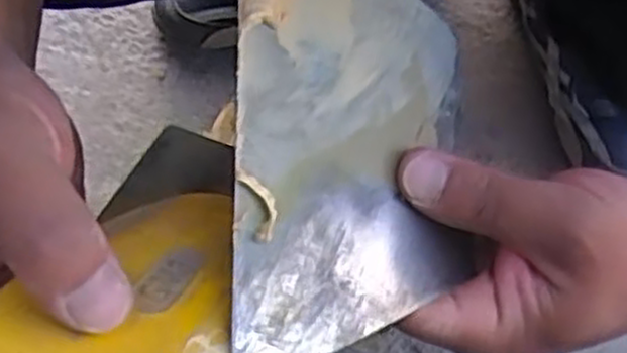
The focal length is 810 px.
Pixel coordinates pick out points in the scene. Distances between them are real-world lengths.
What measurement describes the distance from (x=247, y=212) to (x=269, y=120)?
3.3cm

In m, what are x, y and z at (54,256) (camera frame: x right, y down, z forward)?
(-0.066, 0.020, 0.208)

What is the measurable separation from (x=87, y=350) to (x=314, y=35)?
127 mm

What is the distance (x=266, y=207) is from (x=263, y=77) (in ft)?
0.144

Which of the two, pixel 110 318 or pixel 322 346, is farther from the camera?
pixel 322 346

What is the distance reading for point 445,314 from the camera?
28.4cm

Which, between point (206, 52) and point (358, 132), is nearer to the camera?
point (358, 132)

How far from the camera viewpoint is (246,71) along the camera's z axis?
0.835 feet

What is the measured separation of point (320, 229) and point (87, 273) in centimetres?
7.5

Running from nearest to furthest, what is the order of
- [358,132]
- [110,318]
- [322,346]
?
[110,318]
[322,346]
[358,132]

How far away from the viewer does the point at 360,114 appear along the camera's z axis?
0.921 ft

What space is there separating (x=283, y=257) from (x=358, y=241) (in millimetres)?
32

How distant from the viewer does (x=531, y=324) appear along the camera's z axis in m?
0.285

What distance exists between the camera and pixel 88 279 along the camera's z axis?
219 millimetres

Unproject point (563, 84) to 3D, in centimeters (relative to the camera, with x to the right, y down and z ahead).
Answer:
(21.4, -7.9, 68.1)

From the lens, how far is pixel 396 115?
0.292 m

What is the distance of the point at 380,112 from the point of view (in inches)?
11.30

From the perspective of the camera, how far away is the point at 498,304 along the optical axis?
28.7 cm

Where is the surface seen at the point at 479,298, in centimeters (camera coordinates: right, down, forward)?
(5.9, 4.3, 28.8)

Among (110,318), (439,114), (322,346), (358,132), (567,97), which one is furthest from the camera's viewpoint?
(567,97)

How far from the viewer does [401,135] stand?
0.955ft

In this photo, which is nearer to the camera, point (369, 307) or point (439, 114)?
point (369, 307)

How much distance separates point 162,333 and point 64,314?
2.8 centimetres
